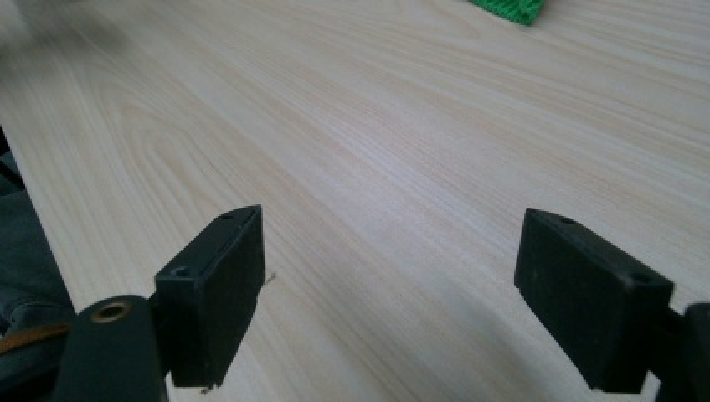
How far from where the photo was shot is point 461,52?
197 millimetres

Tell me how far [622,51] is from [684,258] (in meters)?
0.110

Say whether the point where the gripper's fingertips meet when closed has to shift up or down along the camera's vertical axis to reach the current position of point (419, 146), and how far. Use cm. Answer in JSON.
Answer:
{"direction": "up", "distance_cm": 3.1}

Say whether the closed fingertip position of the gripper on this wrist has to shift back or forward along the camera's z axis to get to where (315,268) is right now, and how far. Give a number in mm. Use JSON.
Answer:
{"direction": "forward", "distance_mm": 30}

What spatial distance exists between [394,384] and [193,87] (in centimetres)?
20.8

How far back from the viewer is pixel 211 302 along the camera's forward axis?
6.6cm

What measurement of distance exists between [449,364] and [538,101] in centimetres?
12.4

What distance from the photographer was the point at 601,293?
6.7 centimetres

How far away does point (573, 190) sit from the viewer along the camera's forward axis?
0.457ft

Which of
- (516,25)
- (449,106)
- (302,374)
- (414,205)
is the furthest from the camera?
(516,25)

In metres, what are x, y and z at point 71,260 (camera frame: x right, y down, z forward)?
(-0.133, 0.028, 0.170)

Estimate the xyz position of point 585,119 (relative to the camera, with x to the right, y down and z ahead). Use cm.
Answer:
(10.0, -3.5, 15.7)

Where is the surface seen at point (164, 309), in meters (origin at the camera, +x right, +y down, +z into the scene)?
(-0.033, 0.019, 0.063)

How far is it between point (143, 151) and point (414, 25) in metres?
0.175

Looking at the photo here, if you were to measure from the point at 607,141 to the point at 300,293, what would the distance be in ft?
0.452

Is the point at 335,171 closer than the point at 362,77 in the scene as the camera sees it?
Yes

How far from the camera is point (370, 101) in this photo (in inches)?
7.47

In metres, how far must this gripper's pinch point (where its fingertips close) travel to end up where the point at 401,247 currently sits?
0.032

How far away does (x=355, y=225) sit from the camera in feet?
0.492

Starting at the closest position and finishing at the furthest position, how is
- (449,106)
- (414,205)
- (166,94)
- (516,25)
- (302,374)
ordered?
(302,374)
(414,205)
(449,106)
(516,25)
(166,94)

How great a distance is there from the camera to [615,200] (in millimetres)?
134

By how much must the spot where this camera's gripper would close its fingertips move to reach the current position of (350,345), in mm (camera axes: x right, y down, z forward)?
(-10, 43, 11)

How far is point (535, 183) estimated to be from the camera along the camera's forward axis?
14.4 cm

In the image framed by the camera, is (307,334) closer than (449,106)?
Yes

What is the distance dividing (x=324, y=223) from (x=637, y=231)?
0.376ft

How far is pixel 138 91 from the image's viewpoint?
0.241 m

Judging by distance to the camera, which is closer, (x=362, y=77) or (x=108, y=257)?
(x=108, y=257)
